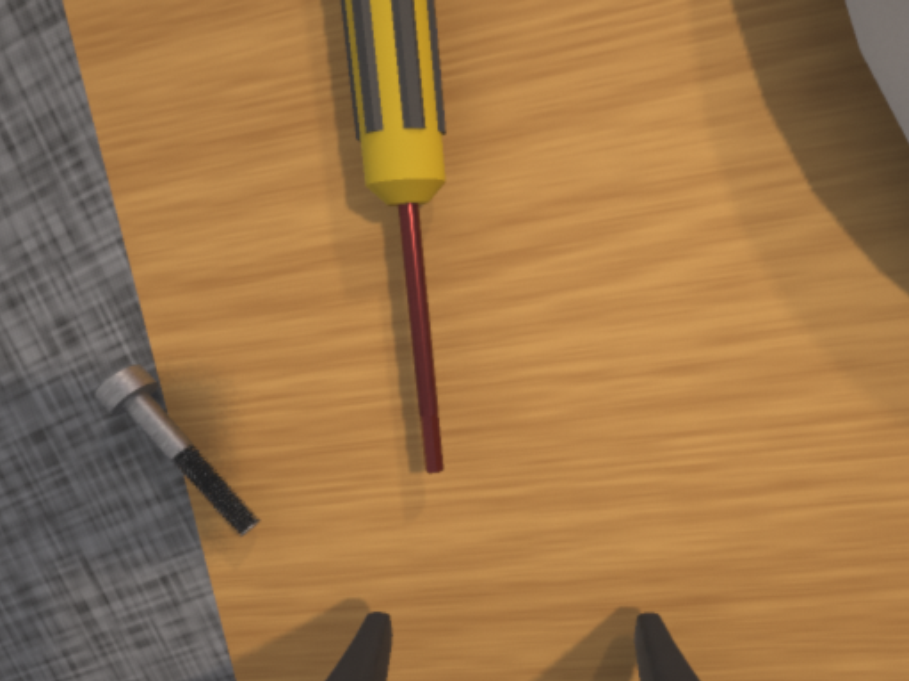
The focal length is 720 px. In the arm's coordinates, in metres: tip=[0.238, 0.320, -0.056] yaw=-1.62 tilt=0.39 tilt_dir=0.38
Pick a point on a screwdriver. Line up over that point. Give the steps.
Screwdriver: at (402, 152)
Going straight down, the gripper lands at: (520, 605)
Error right in the image ~ -0.016 m
Error up in the image ~ 0.078 m
Image right, in the arm's axes = (cos(yaw), sin(yaw)) = (cos(-1.62), sin(-1.62)) = (-0.049, -0.999)
Image up, in the arm's axes = (-sin(yaw), cos(yaw)) = (0.999, -0.049)
Move = error right * image right + error up * image up = -0.016 * (-0.049, -0.999) + 0.078 * (0.999, -0.049) = (0.079, 0.012) m
Goal = tip + move = (0.238, 0.320) + (0.079, 0.012) = (0.317, 0.332) m
Length of the move = sqrt(0.079**2 + 0.012**2) = 0.080 m
Already lined up (within 0.02 m)? 0.080 >= 0.02, so no
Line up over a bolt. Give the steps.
Bolt: at (171, 438)
Going straight down, the gripper lands at: (520, 605)
Error right in the image ~ -0.064 m
Error up in the image ~ 0.031 m
Image right, in the arm's axes = (cos(yaw), sin(yaw)) = (cos(-1.62), sin(-1.62)) = (-0.049, -0.999)
Image up, in the arm's axes = (-sin(yaw), cos(yaw)) = (0.999, -0.049)
Move = error right * image right + error up * image up = -0.064 * (-0.049, -0.999) + 0.031 * (0.999, -0.049) = (0.034, 0.062) m
Goal = tip + move = (0.238, 0.320) + (0.034, 0.062) = (0.272, 0.382) m
Length of the move = sqrt(0.034**2 + 0.062**2) = 0.071 m
Already lined up (within 0.02 m)? 0.071 >= 0.02, so no
